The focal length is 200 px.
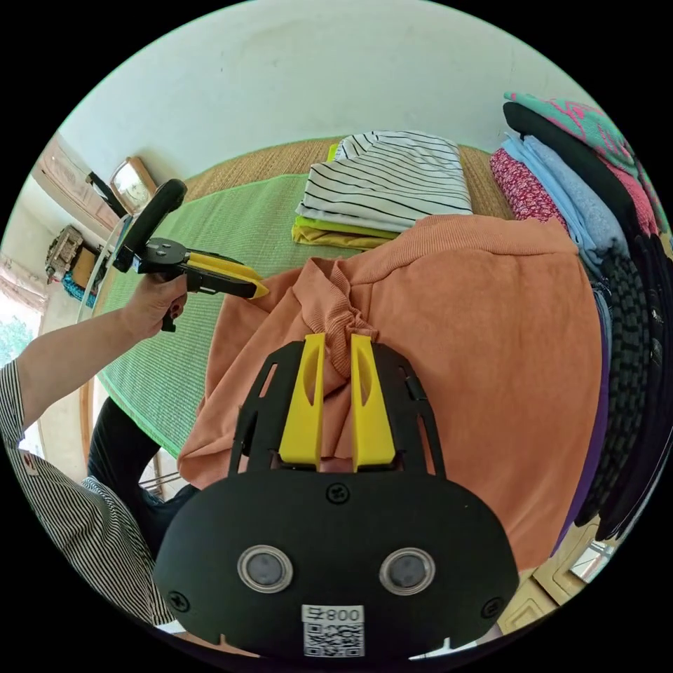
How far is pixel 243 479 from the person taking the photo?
0.148 ft

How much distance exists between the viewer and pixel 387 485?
4.6 cm

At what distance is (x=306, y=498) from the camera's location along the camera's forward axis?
0.141 ft

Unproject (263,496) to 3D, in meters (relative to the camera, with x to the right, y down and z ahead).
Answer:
(-0.021, 0.043, 0.042)

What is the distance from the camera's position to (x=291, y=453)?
0.194 ft

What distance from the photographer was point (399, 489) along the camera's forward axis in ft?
0.145

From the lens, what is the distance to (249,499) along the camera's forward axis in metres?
0.041

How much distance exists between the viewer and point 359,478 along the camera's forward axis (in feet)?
0.157

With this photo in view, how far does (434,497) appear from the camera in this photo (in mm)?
41

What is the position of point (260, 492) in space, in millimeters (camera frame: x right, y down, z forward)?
(-22, 42, 43)

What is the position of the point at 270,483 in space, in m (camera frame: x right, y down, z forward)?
(-0.020, 0.041, 0.045)

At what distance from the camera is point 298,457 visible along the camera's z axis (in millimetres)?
58
